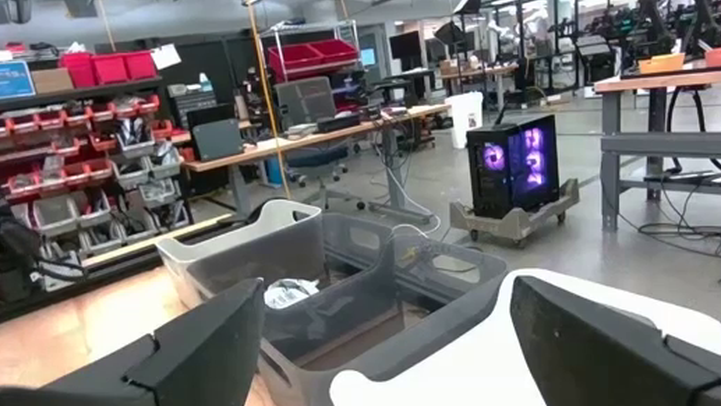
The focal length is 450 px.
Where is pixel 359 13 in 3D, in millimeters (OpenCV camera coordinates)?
(-19, -1855, 4474)

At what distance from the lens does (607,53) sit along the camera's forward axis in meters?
4.010

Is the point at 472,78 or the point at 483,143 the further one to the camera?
the point at 472,78

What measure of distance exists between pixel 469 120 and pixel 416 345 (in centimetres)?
369.8

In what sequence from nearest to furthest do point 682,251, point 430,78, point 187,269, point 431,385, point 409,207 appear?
point 431,385
point 187,269
point 682,251
point 409,207
point 430,78

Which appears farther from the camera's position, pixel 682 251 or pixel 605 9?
pixel 605 9

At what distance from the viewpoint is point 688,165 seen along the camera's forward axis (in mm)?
2478

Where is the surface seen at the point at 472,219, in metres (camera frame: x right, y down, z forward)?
(0.601, 0.092, 2.475)

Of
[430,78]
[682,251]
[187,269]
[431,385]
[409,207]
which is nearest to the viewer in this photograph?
[431,385]

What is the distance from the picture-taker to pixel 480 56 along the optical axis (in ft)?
14.840

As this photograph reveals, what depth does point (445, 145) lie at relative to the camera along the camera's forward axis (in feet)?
15.597

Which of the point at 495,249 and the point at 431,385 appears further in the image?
the point at 495,249

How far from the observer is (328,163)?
9.055 feet

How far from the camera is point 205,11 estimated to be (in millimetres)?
4205

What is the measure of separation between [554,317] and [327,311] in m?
0.352

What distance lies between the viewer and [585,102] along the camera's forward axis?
433.8cm

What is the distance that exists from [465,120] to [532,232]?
5.101 feet

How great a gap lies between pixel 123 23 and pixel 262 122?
221.6cm

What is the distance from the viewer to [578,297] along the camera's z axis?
3.58 inches

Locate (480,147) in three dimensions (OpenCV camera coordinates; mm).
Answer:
(624, -290, 2400)

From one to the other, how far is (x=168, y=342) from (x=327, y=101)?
290.6cm

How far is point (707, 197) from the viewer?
2.564 m

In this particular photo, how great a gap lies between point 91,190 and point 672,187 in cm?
266.1
